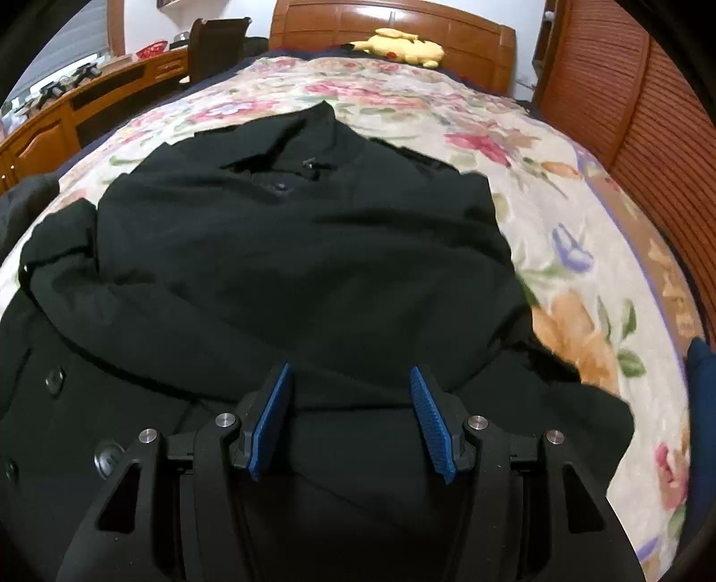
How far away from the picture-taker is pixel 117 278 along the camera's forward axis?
0.14 metres

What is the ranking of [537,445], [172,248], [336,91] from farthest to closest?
1. [336,91]
2. [172,248]
3. [537,445]

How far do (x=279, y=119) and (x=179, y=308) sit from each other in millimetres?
309

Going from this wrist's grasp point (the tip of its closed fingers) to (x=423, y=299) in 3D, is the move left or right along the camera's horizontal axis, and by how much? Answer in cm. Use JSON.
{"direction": "right", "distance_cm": 3.6}

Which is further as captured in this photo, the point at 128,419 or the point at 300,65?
the point at 300,65

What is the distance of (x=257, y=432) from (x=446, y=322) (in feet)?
0.33

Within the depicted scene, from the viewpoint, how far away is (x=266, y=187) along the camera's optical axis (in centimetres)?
22.5

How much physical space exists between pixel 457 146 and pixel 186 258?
419 mm

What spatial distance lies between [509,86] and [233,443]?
6.456 ft

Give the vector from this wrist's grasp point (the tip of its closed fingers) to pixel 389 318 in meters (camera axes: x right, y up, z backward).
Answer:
(0.018, 0.026, -0.001)

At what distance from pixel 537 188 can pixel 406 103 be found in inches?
17.14

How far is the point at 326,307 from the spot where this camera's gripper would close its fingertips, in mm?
33

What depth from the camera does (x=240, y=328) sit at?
0.411 feet

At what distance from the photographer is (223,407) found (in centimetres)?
10.7

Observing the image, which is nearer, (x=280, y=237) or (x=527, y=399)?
(x=527, y=399)

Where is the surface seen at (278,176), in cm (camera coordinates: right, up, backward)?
(-7.5, 12.6, -26.3)

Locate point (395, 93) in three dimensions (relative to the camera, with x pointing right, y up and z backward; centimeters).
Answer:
(14.0, 62.5, -67.5)

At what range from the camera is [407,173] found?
0.24 metres

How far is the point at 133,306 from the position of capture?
127 millimetres

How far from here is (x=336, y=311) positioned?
130 millimetres

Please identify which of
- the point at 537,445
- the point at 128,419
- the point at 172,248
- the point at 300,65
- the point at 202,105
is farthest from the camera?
the point at 300,65

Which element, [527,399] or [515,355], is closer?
[527,399]

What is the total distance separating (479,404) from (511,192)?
0.990 ft

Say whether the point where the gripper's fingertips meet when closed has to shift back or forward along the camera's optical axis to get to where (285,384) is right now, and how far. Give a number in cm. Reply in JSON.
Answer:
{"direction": "back", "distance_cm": 2.9}

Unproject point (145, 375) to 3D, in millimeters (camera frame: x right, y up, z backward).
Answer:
(-103, -40, -107)

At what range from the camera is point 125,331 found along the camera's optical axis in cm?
11.7

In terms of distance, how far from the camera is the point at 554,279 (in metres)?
0.21
